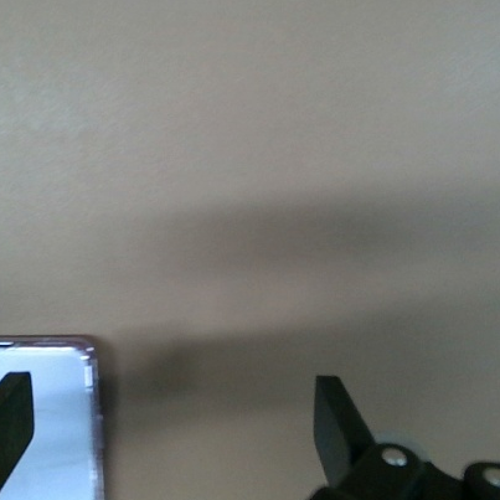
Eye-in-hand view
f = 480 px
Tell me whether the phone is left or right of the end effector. left
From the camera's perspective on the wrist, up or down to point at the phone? down
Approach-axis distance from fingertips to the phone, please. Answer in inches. 1.5 in
